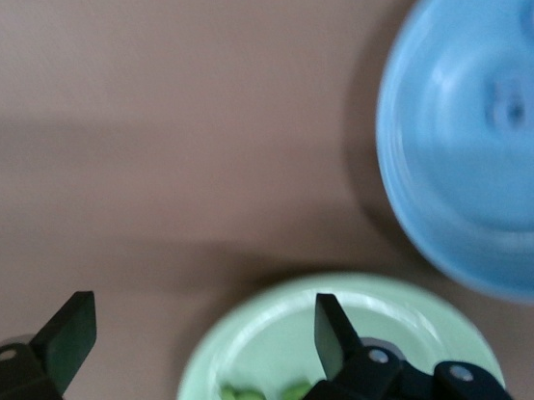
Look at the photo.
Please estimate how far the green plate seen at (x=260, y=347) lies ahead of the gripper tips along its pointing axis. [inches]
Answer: 2.8 in
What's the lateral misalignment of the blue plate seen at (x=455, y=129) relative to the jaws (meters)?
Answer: right 0.138 m
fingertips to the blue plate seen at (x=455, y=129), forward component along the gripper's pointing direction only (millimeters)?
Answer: 53 mm
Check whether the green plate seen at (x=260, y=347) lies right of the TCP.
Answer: yes
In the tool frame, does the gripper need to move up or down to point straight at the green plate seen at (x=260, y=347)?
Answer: down
